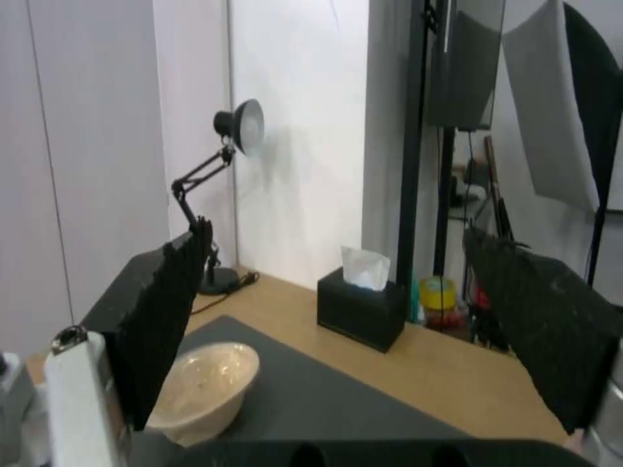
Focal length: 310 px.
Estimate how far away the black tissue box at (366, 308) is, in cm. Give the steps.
Actual span ≈ 22.9 cm
Edges: (317, 287), (403, 324)
Span in the image = √((403 - 317)² + (324 - 287)²) = 94 px
Distance from the camera = focal length · actual span / span in the image = 310 · 22.9 / 94 = 75.5 cm
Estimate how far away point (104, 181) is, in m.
1.162
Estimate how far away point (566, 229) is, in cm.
238.5
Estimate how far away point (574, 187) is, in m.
1.461
